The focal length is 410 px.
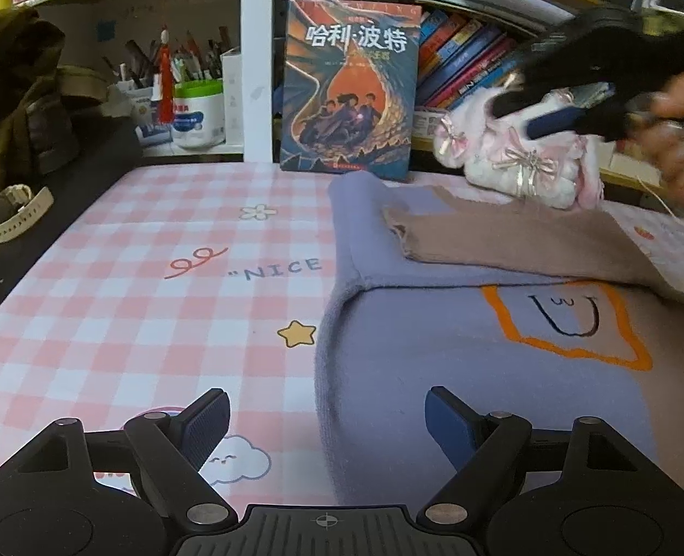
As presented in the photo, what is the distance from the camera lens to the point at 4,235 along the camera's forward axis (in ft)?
1.003

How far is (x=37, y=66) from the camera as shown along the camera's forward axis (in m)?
0.369

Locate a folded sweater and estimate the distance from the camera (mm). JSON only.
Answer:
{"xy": [437, 334], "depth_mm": 269}

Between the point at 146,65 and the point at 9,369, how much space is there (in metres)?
0.617

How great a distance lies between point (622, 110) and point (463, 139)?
1.013ft

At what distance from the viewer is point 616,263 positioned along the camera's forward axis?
0.348m

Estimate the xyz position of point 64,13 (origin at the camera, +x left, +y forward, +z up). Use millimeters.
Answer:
(511, 509, 506)

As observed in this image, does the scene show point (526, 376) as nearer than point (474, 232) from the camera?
Yes

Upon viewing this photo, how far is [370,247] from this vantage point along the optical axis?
0.329 metres

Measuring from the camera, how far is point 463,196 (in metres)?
0.497

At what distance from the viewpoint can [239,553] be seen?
48mm

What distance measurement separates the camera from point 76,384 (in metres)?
0.213

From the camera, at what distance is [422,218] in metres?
0.383

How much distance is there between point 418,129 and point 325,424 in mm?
474

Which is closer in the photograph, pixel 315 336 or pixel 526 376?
pixel 526 376

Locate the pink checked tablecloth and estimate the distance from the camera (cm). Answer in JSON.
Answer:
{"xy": [135, 303], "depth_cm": 28.4}

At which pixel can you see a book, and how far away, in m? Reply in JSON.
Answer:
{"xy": [349, 88], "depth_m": 0.471}

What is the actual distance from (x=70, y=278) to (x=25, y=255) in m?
0.075

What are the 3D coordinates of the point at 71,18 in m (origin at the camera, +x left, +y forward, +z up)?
(0.515, 0.538, 0.512)

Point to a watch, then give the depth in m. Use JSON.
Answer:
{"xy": [10, 209], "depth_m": 0.331}

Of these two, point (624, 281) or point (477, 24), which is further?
point (477, 24)
